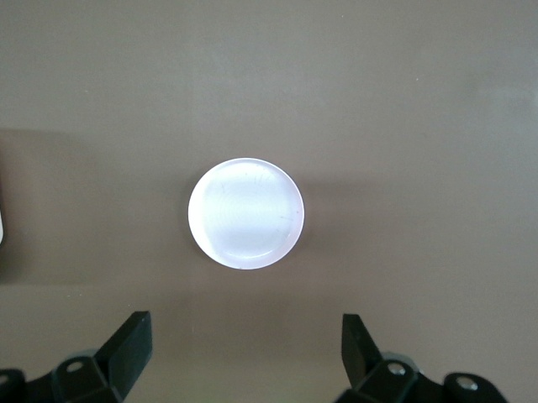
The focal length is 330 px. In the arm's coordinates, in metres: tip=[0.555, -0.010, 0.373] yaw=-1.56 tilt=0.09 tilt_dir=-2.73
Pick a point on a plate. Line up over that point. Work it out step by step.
Plate: at (245, 205)
Spot straight below the gripper: (254, 195)
Error right in the picture ~ -0.014 m
Error up in the picture ~ -0.016 m
Picture right, in the arm's axes = (cos(yaw), sin(yaw)) = (cos(-1.56), sin(-1.56)) = (0.011, -1.000)
Picture up, in the arm's axes = (-sin(yaw), cos(yaw)) = (1.000, 0.011)
Move = error right * picture right + error up * picture up = -0.014 * (0.011, -1.000) + (-0.016) * (1.000, 0.011) = (-0.016, 0.014) m
Target = tip + move = (0.555, -0.010) + (-0.016, 0.014) = (0.539, 0.004) m
Distance to move = sqrt((-0.016)**2 + 0.014**2) = 0.021 m
Already lined up (within 0.02 m)? 0.021 >= 0.02, so no
